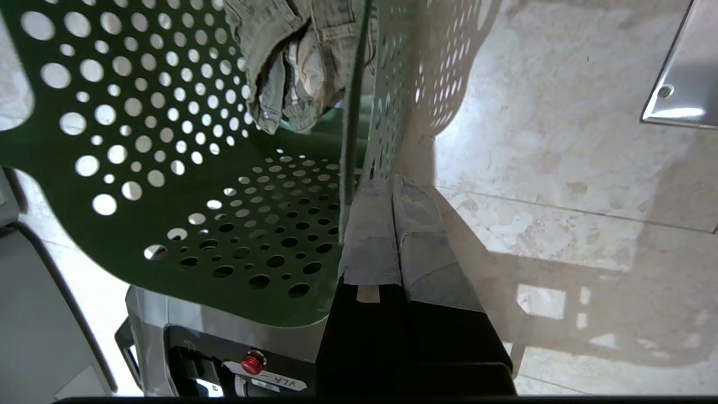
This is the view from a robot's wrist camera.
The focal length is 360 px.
**Question:** From this vantage point, how far off is the metal floor plate at pixel column 681, row 84? Answer in centimeters.
**Answer:** 37.7 centimeters.

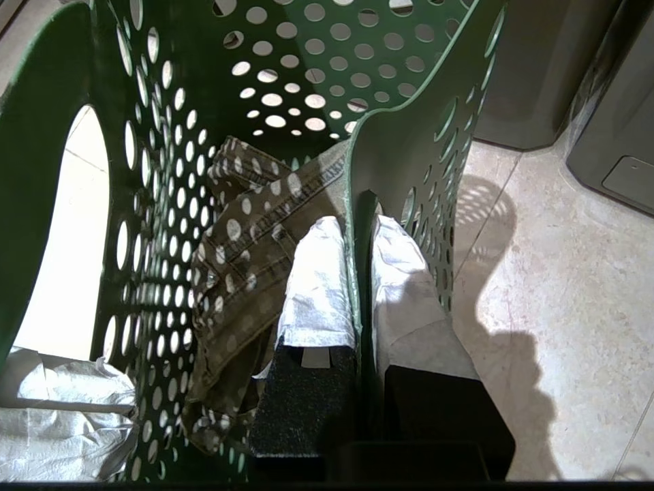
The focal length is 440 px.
**Question:** From this vantage point, how far off is pixel column 342, row 88? Answer in centimeters.
**Answer:** 25.7 centimeters.

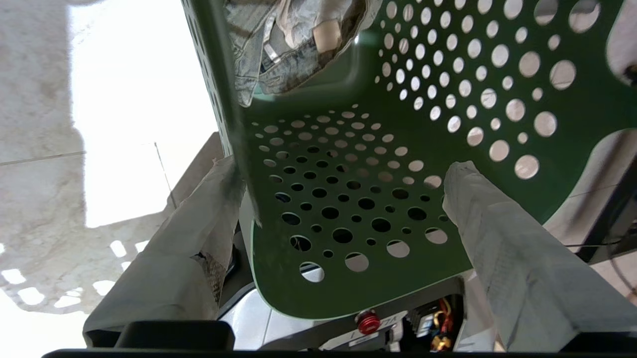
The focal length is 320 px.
**Question:** From this vantage point, how far off is pixel column 415, row 329? Answer in centimeters.
**Answer:** 55.0 centimeters.

